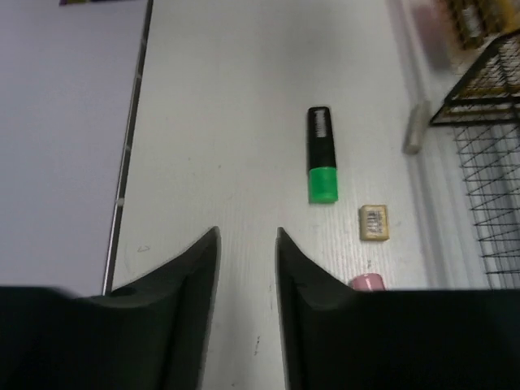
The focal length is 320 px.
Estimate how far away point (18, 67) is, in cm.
40.5
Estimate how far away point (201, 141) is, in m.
0.350
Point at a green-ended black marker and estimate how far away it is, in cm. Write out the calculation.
Location: (320, 150)
Endpoints: (308, 155), (335, 154)
Span in the image = √((335 - 308)² + (155 - 154)²) = 27 px
Actual span ≈ 2.6 cm
Depth = focal length · actual span / span in the image = 320 · 2.6 / 27 = 30.8 cm
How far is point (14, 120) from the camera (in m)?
0.381
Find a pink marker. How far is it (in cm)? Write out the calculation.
Location: (367, 282)
Endpoints: (350, 283), (382, 281)
Span in the image = √((382 - 350)² + (283 - 281)²) = 32 px
Actual span ≈ 2.8 cm
Depth = focal length · actual span / span in the image = 320 · 2.8 / 32 = 28.0 cm
